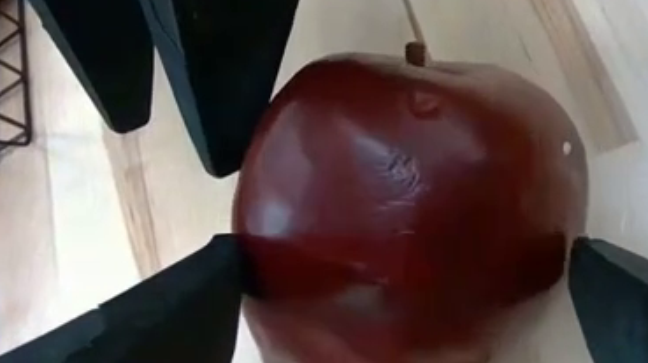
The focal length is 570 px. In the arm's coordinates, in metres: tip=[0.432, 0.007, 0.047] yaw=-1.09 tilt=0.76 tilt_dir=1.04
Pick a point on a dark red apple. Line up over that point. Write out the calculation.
Dark red apple: pixel (401, 235)
Where the gripper would land: (410, 260)
Offset right in the image ~ 0.006 m
Offset up in the image ~ 0.001 m
Image right, in the arm's axes = (cos(yaw), sin(yaw)) = (cos(-1.09), sin(-1.09)) = (0.462, -0.887)
Image up, in the arm's axes = (-sin(yaw), cos(yaw)) = (0.887, 0.462)
Move = offset right * image right + offset up * image up = 0.006 * (0.462, -0.887) + 0.001 * (0.887, 0.462) = (0.004, -0.005) m
Goal = tip + move = (0.432, 0.007) + (0.004, -0.005) = (0.436, 0.002) m
Distance to move = sqrt(0.004**2 + (-0.005)**2) = 0.006 m
Lined up before moving (within 0.02 m)? 0.006 < 0.02, so yes
